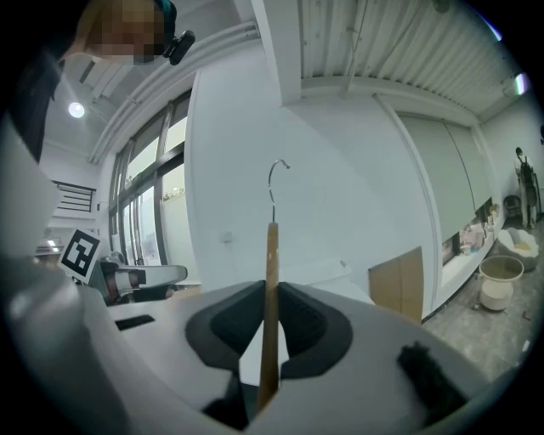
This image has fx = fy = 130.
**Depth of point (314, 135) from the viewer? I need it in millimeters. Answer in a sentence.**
The distance from the camera to point (314, 135) is 967 mm.

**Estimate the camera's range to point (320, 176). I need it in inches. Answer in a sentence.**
The camera is separated from point (320, 176) by 36.8 in.

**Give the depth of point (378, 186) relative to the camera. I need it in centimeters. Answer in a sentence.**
Point (378, 186) has a depth from the camera of 86.4 cm.

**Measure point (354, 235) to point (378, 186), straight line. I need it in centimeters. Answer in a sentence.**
The real-world distance between point (354, 235) and point (378, 186) is approximately 46.7 cm.

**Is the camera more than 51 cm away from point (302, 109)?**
Yes

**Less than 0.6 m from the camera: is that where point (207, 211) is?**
No

